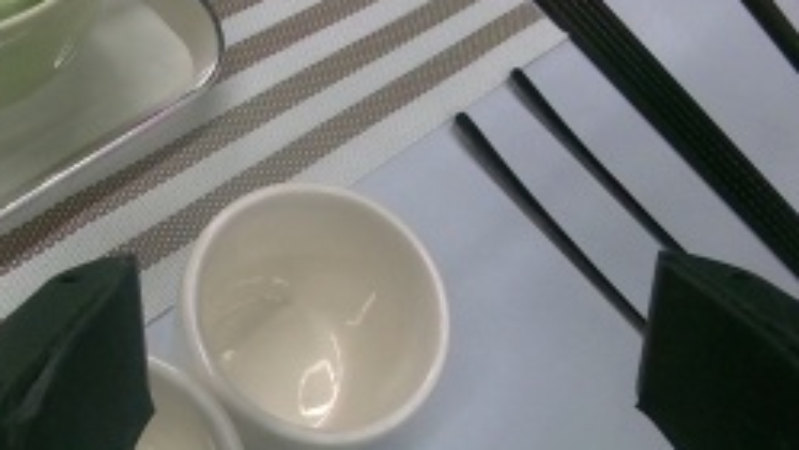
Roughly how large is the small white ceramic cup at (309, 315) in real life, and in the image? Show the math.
Actual size ≈ 6.2 cm
Edges: (232, 204), (390, 430)
Size in pixels = √((390 − 232)² + (430 − 204)²) = 276 px
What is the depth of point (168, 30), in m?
0.25
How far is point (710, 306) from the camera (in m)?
0.09
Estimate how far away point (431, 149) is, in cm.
27.1
